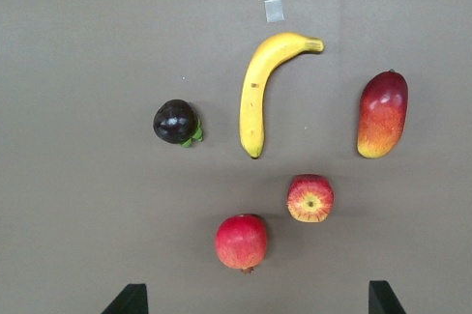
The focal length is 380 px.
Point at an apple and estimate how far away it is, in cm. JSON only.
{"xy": [310, 192], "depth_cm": 51.4}
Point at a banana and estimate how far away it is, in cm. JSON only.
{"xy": [284, 45], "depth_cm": 50.7}
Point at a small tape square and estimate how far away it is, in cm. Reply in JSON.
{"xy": [274, 7], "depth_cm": 52.7}
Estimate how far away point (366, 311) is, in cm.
60.6
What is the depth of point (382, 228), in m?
0.579
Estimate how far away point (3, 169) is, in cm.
58.9
